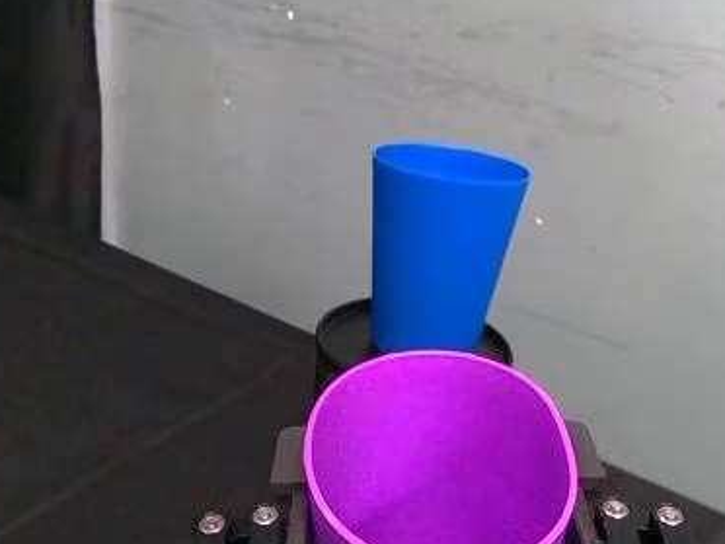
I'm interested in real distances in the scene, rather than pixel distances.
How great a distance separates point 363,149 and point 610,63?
278 mm

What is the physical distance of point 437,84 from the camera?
74.4cm

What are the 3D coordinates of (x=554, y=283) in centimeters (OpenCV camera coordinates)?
(18.2, 1.0, 72.8)

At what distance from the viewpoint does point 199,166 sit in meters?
0.97

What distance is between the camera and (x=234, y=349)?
1.672 feet

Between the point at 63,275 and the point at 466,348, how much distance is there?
0.37 m

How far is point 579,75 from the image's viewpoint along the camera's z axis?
2.163 ft

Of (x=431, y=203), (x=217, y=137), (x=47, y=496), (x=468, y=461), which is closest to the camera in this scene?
(x=468, y=461)

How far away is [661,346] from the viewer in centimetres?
68.3

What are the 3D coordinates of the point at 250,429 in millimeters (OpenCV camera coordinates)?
(-61, 85, 428)

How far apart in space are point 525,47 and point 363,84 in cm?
18.5

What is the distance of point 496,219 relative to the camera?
28.6 centimetres

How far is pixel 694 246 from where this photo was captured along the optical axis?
0.64 meters

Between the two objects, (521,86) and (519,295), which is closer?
(521,86)

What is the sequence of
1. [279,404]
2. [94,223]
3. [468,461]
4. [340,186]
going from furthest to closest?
1. [94,223]
2. [340,186]
3. [279,404]
4. [468,461]

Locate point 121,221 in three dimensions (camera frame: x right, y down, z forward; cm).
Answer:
(-34.2, -7.3, 109.6)

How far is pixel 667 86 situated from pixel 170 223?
0.66 metres

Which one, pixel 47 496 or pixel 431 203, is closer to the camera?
pixel 431 203

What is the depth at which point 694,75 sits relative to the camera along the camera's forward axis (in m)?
0.60

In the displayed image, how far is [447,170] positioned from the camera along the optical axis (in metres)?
0.33

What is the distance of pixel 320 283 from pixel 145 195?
1.018 feet

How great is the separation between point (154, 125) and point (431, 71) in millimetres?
429

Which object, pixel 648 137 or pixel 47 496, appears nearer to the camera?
pixel 47 496
